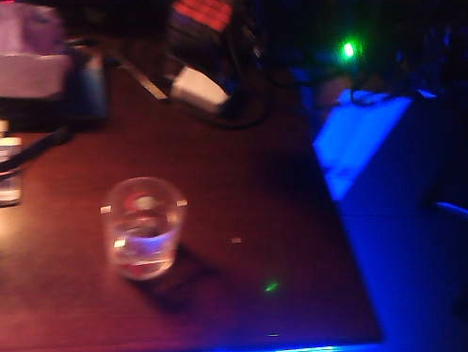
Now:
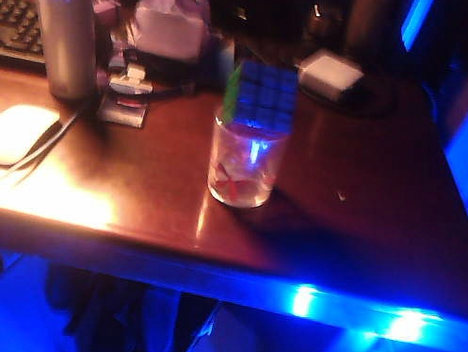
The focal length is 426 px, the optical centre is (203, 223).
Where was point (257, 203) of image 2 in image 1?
[164, 270]
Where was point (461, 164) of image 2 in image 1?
[334, 144]
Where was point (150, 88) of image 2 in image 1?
[14, 141]
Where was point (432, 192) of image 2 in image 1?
[314, 210]
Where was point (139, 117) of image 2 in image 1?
[12, 190]
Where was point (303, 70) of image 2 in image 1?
[177, 86]
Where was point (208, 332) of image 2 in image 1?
hidden
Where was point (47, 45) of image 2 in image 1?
out of view
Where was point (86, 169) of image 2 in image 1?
out of view
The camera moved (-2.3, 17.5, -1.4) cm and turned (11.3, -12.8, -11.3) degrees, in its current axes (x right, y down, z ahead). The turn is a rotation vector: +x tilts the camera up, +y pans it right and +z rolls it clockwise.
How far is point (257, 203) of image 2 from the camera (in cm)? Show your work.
Match in image 1: (164, 270)
Lens distortion: small
With the camera's turn undone = (164, 270) rotated by (-11.3, 12.8, 11.3) degrees = (242, 359)
Parallax in y = 359 − 203 = 156 px
Pixels from centre = 359 − 223 = 136 px
Depth = (focal length × move down − pixels from centre × move ahead) ÷ parallax = (426 × 17.5 − 136 × (-1.4)) ÷ 156 = (7455 − (-190.4)) ÷ 156 = 7645.4 ÷ 156 = 49.0 cm
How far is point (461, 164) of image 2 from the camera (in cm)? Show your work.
Match in image 1: (334, 144)
Lens distortion: small
With the camera's turn undone = (334, 144) rotated by (-11.3, 12.8, 11.3) degrees = (451, 265)
Parallax in y = 265 − 164 = 101 px
Pixels from centre = 265 − 223 = 42 px
Depth = (focal length × move down − pixels from centre × move ahead) ÷ parallax = (426 × 17.5 − 42 × (-1.4)) ÷ 101 = (7455 − (-58.8)) ÷ 101 = 7513.8 ÷ 101 = 74.4 cm
